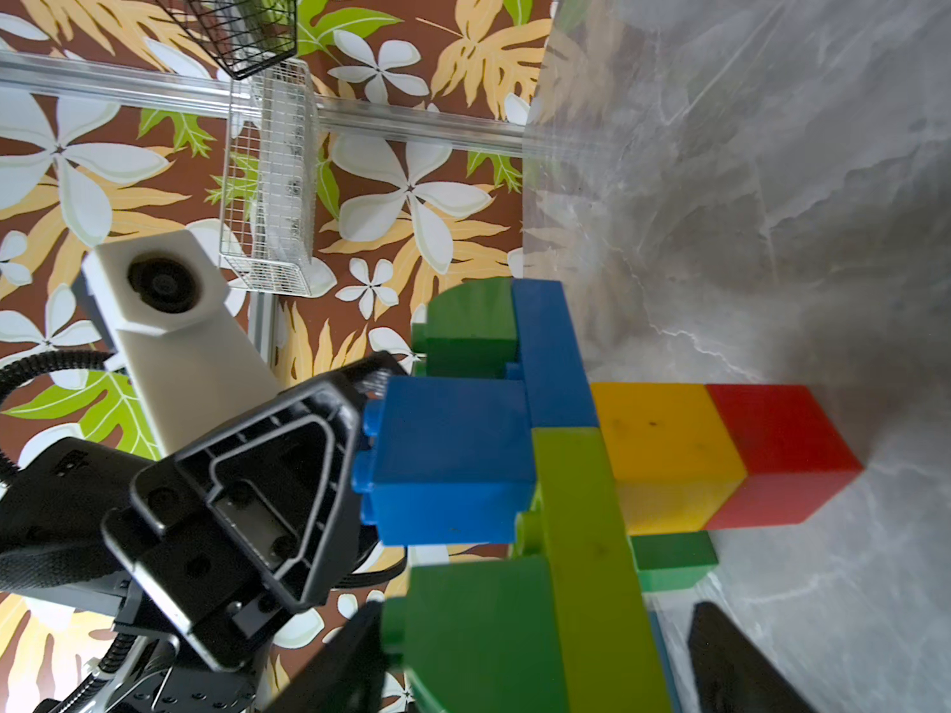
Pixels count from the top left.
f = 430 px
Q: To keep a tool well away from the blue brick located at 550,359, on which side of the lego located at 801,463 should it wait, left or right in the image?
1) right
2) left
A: 1)
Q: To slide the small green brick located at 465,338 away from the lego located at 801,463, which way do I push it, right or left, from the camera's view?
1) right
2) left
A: 2)
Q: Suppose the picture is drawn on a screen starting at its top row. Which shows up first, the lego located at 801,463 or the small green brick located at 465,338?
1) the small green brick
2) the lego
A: 1)
